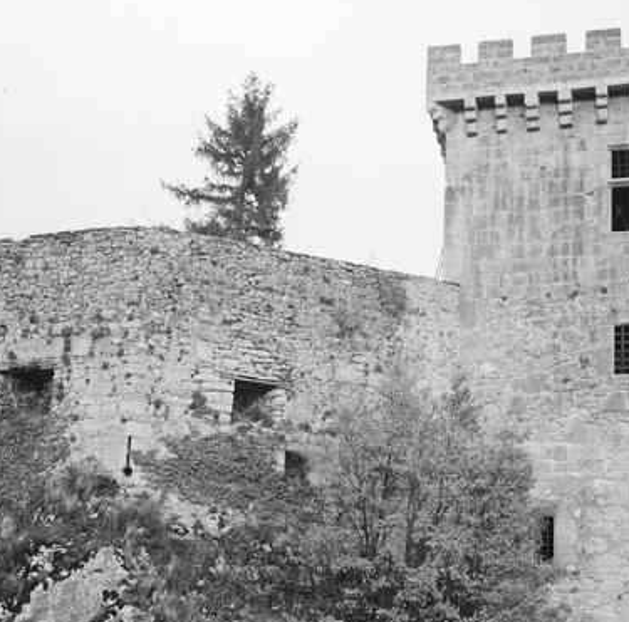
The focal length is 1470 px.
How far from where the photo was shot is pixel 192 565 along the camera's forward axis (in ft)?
57.7

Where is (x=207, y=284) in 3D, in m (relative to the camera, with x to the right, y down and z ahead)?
(-1.42, -0.36, 19.40)

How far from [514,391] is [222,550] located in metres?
5.31

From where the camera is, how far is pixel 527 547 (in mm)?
18279

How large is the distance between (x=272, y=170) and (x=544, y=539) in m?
12.2

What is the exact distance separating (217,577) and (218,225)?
13.0 metres

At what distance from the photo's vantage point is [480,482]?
1828 centimetres

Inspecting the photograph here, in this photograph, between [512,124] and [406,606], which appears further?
[512,124]

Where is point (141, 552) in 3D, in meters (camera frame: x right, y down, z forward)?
(-2.08, 2.90, 17.48)

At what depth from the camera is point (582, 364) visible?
823 inches

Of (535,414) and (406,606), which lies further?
(535,414)

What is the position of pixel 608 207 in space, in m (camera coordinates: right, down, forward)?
(4.22, -1.49, 21.28)

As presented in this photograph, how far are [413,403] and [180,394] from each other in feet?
9.87

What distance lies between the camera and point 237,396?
64.4 ft

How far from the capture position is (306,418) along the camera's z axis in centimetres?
1954

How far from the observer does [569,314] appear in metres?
21.1

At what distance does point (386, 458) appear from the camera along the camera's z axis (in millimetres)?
18022

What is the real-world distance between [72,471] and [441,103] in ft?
26.5

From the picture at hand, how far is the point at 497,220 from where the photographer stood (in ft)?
71.0

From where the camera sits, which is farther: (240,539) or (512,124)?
(512,124)

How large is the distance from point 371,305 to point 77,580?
5975 mm
